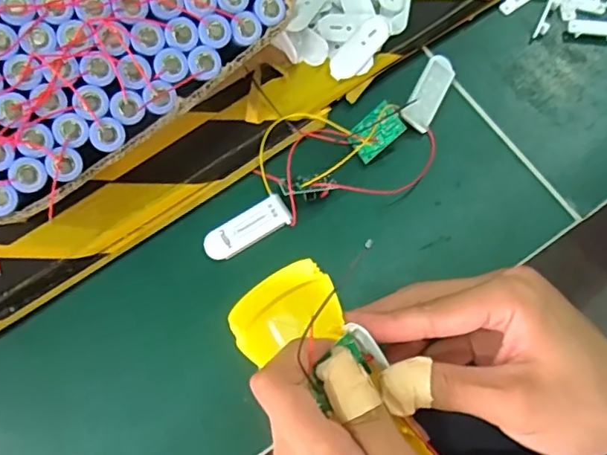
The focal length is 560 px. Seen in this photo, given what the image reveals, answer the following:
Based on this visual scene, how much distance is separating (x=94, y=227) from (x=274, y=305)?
0.156 meters

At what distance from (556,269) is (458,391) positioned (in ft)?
2.978

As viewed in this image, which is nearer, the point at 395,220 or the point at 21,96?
the point at 21,96

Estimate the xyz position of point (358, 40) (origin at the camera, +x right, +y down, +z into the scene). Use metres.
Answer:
(0.037, -0.125, 0.371)

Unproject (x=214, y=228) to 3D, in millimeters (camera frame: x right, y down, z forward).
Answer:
(-57, 1, 357)

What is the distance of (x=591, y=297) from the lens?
105.9 cm

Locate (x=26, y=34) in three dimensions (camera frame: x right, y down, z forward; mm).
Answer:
(-143, -99, 288)

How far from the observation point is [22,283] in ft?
1.127

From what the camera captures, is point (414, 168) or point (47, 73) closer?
point (47, 73)

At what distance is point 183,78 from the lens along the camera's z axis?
308 mm

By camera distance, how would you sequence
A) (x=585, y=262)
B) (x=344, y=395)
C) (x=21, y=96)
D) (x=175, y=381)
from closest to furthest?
(x=344, y=395) < (x=21, y=96) < (x=175, y=381) < (x=585, y=262)

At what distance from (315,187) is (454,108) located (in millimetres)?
116

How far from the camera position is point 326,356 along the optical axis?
250mm

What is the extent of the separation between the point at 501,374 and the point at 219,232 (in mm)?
189

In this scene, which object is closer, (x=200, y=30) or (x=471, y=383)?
(x=471, y=383)

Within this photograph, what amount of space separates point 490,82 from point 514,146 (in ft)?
0.163

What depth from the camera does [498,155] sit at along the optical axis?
36.9 centimetres

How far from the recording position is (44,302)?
351 millimetres

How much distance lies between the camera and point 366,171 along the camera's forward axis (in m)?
0.369

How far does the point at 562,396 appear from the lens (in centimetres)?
23.5

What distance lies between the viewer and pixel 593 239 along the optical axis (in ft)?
3.461

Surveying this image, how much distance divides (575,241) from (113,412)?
3.182 ft

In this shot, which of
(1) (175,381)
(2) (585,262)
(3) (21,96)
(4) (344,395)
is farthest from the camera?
(2) (585,262)
